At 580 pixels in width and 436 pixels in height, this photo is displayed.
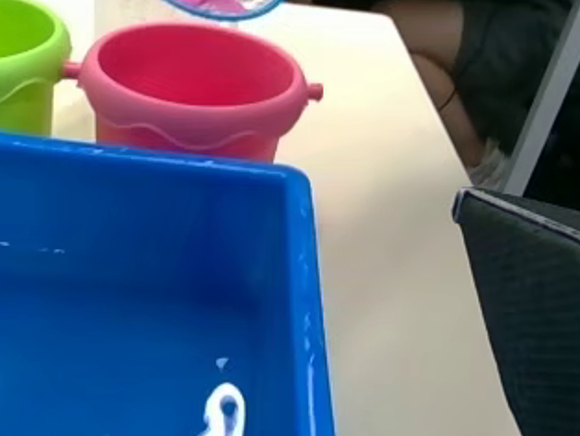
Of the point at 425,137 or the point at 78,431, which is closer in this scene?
the point at 78,431

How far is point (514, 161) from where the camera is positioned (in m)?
1.447

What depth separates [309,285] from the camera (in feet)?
0.823

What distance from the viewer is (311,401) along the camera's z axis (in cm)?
21.3

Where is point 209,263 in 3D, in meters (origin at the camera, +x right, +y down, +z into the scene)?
(-0.036, 0.020, 0.322)

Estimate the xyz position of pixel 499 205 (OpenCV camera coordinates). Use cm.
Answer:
(2.5, -0.2, 9.2)

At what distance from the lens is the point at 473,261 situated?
9.8cm

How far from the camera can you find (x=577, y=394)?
0.077 m

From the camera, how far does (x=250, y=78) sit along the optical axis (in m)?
0.383

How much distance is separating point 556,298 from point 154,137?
0.261 metres

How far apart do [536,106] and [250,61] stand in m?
1.127

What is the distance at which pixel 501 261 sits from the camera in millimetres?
91

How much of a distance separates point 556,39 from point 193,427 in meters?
1.281

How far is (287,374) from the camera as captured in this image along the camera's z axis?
0.764 feet

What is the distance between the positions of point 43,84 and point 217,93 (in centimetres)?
9.5

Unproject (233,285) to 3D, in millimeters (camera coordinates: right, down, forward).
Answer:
(-26, 30, 327)

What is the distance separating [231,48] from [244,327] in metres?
0.151

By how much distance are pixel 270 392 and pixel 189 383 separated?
1.96 inches

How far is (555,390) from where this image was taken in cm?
8.0
